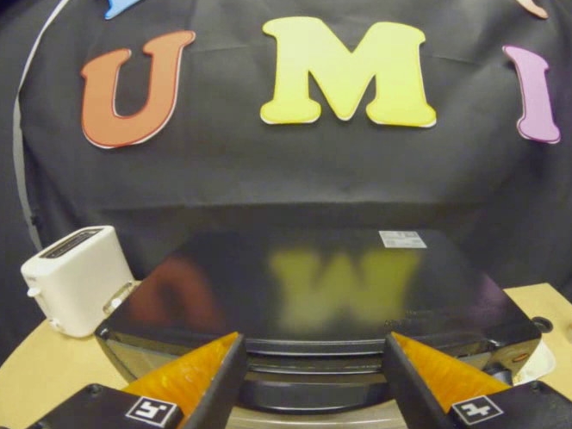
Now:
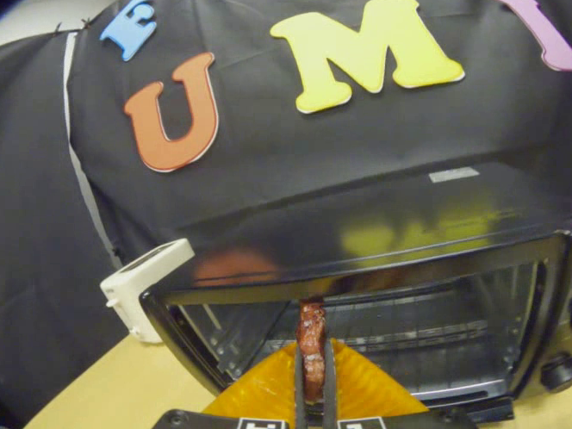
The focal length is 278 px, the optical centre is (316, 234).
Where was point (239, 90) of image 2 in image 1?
[206, 79]
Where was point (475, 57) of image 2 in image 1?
[453, 107]
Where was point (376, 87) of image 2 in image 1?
[346, 114]
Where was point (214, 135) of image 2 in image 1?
[166, 122]
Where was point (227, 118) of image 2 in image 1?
[185, 107]
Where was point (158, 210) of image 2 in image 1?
[86, 186]
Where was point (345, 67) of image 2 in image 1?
[323, 85]
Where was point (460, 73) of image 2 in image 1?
[432, 121]
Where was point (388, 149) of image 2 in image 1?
[334, 179]
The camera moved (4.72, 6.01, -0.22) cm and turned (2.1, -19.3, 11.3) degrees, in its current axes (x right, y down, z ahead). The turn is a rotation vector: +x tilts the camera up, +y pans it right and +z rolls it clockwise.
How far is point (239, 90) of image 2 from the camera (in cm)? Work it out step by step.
In image 1: (206, 79)
Lens distortion: too large to triangulate
Depth by eye ≈ 52.0 cm
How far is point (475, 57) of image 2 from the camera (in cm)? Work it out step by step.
In image 1: (453, 107)
Lens distortion: too large to triangulate
Depth by eye ≈ 37.4 cm
